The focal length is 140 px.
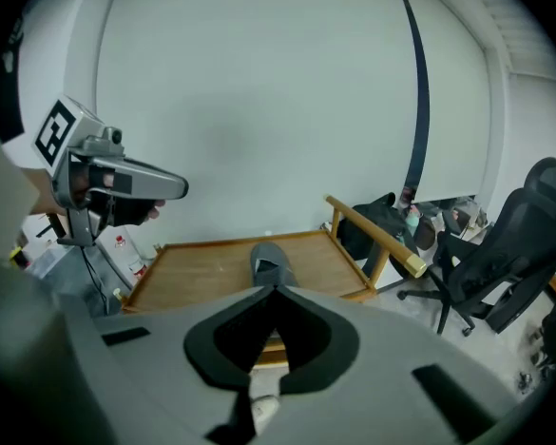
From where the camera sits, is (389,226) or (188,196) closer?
(389,226)

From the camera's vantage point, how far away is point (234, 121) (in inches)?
18.87

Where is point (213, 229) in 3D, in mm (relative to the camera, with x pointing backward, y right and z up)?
(-699, -332, -38)

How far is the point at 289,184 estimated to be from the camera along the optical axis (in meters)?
0.651

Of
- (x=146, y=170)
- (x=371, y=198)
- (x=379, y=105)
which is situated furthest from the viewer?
(x=371, y=198)

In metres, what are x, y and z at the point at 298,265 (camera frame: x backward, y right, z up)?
(-0.402, 0.060, -0.125)

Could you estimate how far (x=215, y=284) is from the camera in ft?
1.152

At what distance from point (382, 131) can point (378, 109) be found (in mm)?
116

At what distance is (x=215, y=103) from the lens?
1.406 ft

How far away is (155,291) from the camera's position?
12.06 inches

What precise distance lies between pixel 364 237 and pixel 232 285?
2.136ft

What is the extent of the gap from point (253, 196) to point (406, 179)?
99.0 cm

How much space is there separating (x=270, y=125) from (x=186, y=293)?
646 mm

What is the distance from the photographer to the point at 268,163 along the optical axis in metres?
0.587

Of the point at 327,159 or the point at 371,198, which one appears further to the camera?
the point at 371,198

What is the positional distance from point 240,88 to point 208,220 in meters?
0.598

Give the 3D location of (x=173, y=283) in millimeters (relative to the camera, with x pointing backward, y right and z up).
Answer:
(-339, -297, -178)

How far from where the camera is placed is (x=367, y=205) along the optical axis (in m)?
0.635

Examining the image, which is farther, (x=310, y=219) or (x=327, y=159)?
(x=310, y=219)

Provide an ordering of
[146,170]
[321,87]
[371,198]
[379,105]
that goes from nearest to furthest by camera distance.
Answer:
1. [146,170]
2. [321,87]
3. [379,105]
4. [371,198]

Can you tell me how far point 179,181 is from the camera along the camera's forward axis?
0.133 meters

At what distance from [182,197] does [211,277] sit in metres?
0.301

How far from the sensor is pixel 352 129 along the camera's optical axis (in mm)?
558
